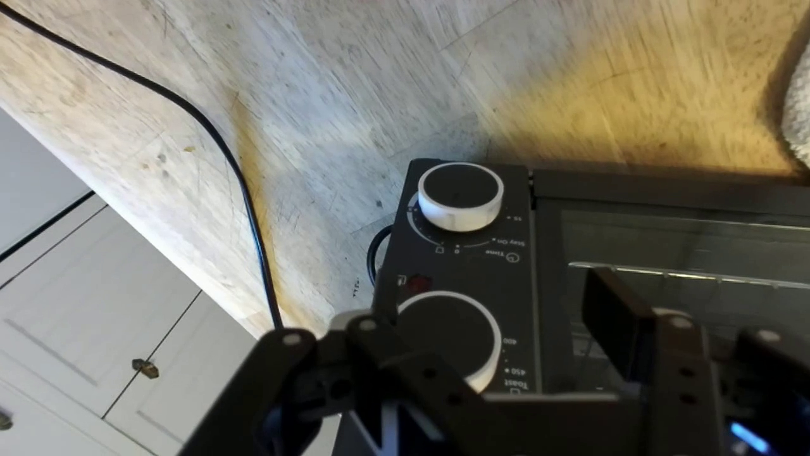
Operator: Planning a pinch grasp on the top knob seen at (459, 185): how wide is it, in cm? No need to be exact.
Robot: The top knob seen at (459, 185): about 4 centimetres.
